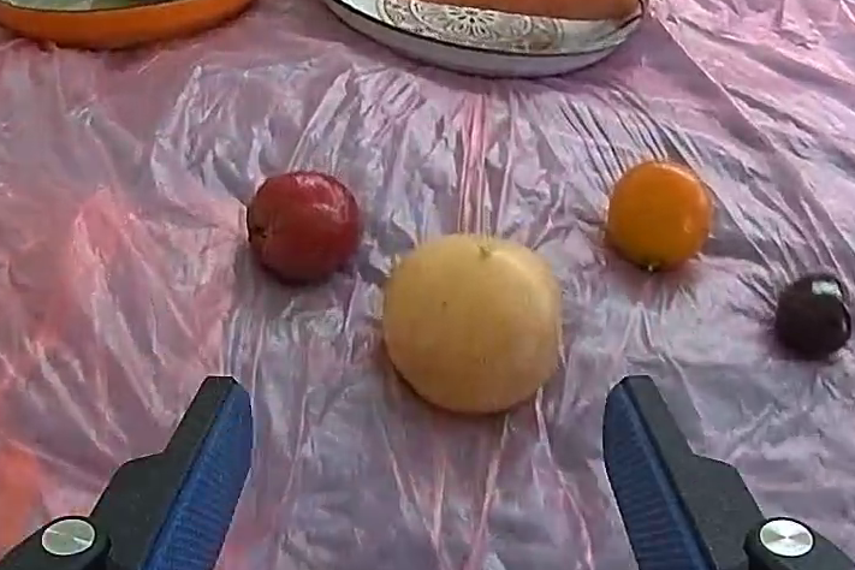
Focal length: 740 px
Input: Tell me how wide the red apple is. In mm, please.
Output: 35 millimetres
Input: Is the yellow fruit seen at <474, 310>'s width bigger than 20 millimetres?
Output: yes
Input: i need the depth for the red apple
In mm, please.
Output: 219 millimetres
